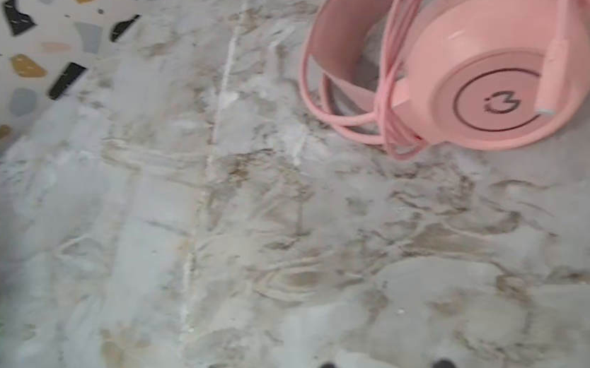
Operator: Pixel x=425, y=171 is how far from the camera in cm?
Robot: Roughly 30.4 centimeters.
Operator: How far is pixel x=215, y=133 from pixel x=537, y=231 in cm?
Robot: Roughly 28.7 centimeters.
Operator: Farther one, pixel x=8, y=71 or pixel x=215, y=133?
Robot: Pixel x=8, y=71.
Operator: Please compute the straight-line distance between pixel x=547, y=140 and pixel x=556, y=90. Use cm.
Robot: Roughly 11.3 centimeters.
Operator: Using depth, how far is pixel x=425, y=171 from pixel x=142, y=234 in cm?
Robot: Roughly 24.9 centimeters.
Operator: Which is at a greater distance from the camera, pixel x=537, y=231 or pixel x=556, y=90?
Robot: Pixel x=537, y=231.
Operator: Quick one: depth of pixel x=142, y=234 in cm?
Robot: Roughly 43.6 centimeters.
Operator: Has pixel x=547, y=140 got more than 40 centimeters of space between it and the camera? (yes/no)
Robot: No.
